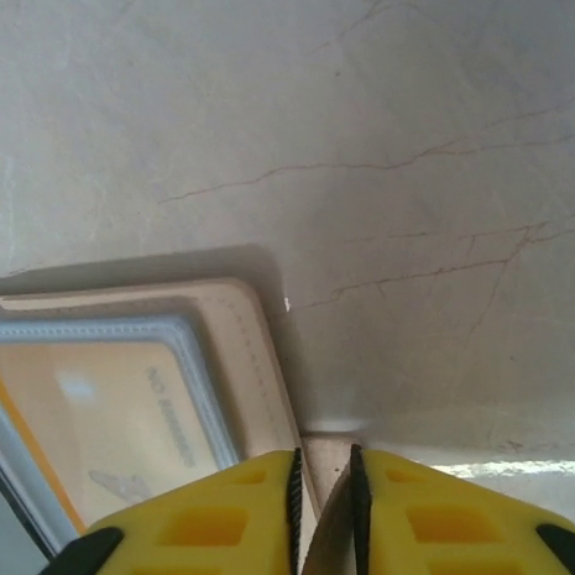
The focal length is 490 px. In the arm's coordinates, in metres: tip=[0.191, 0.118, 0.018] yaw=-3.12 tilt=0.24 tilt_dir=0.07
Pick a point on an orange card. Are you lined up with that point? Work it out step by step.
Orange card: pixel (102, 421)
Where the gripper would land: (325, 475)
Offset right in the picture ≈ -0.054 m
Offset up in the picture ≈ -0.002 m
Picture right, in the arm's axes = (cos(yaw), sin(yaw)) = (cos(-3.12), sin(-3.12)) = (-1.000, -0.022)
Picture up, in the arm's axes = (-sin(yaw), cos(yaw)) = (0.022, -1.000)
Move = offset right × picture right + offset up × picture up = -0.054 × (-1.000, -0.022) + (-0.002) × (0.022, -1.000) = (0.054, 0.003) m
New position = tip + move = (0.191, 0.118) + (0.054, 0.003) = (0.245, 0.121) m
Distance to move = √(0.054² + 0.003²) = 0.054 m
Lined up (within 0.02 m)? 0.054 ≥ 0.02, so no
